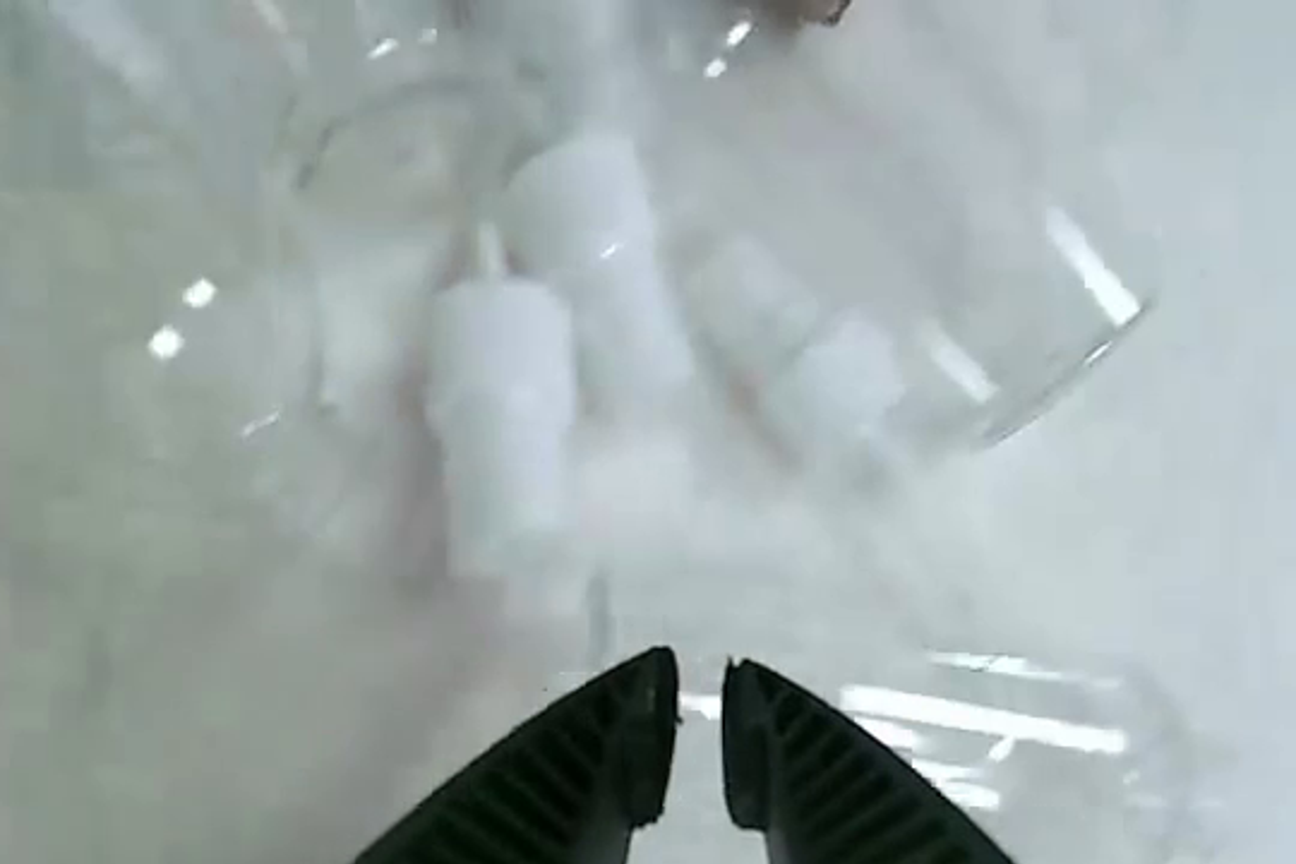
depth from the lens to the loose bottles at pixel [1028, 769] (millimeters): 207
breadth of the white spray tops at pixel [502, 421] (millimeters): 23
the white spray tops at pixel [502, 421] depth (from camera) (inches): 6.8
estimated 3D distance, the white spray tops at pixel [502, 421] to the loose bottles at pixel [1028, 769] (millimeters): 116
